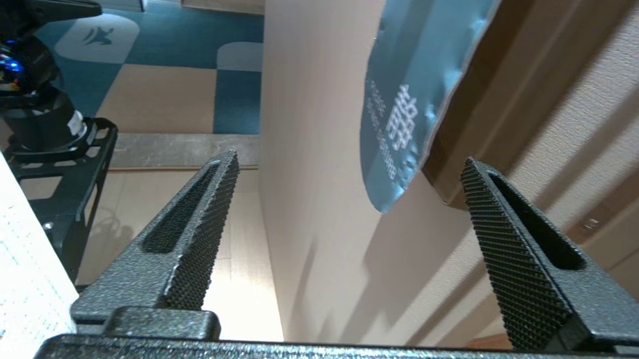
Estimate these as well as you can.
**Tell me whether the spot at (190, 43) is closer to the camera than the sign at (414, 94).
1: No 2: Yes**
1

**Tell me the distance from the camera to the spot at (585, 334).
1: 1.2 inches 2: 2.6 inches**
2

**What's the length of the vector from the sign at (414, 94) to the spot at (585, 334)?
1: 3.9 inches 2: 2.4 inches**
1

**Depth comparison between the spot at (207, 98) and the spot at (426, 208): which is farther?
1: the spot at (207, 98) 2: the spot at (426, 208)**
1

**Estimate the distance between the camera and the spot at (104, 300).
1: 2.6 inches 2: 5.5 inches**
1

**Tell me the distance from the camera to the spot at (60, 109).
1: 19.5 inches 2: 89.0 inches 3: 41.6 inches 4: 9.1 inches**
1

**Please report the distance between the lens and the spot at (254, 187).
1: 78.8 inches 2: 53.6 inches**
2

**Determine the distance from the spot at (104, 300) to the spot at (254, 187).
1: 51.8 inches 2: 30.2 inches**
1

